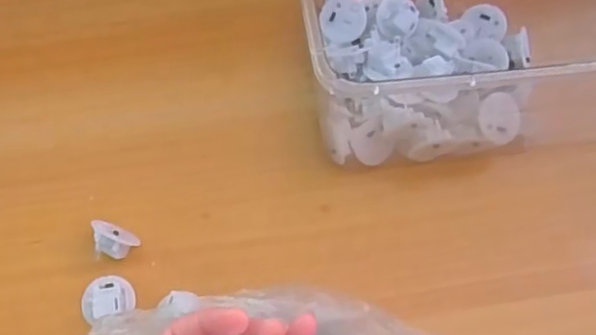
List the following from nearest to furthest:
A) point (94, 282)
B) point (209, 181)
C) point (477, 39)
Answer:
point (94, 282), point (209, 181), point (477, 39)

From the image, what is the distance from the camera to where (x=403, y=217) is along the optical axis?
1.387 feet

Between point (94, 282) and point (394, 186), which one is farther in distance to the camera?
point (394, 186)

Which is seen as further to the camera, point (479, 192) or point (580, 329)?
point (479, 192)

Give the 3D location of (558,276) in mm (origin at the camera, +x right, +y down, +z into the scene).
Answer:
(167, 70, 406)

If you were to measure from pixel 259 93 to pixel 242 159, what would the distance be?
54mm

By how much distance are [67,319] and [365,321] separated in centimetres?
18.5

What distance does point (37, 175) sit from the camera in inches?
16.25

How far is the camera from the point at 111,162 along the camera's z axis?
1.384 feet

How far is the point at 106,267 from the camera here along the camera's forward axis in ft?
1.261

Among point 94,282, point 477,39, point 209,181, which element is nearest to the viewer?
point 94,282

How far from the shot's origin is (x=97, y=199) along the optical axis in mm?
407

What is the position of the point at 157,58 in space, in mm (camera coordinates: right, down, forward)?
(-110, -85, 463)

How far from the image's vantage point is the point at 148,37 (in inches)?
18.56

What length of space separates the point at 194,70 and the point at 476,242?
0.237 m

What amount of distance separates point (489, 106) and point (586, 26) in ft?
0.517

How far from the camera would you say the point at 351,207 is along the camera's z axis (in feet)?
1.356

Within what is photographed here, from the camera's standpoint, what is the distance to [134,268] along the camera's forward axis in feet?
1.264

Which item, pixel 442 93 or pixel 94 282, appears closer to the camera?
pixel 94 282

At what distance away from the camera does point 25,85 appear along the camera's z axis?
44.7cm

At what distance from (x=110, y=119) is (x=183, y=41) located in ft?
0.283

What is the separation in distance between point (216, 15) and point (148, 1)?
60mm

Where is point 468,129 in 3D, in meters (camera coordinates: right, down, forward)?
(0.114, -0.026, 0.415)
